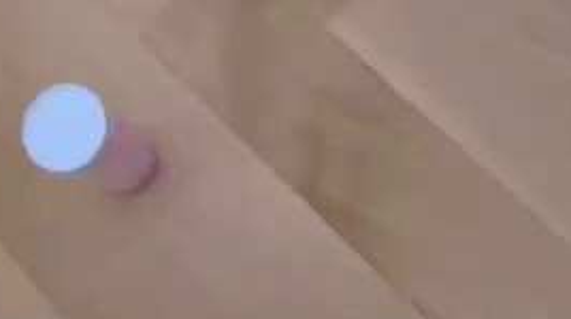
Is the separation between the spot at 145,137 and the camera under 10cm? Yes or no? no
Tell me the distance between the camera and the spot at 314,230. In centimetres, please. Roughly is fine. 24
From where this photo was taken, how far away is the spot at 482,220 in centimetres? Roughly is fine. 24
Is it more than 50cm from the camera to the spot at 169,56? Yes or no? no
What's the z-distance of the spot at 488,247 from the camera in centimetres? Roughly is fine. 24
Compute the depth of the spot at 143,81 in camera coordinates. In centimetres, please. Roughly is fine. 26
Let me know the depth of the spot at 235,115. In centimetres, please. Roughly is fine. 25
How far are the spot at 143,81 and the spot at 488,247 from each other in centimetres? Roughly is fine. 13
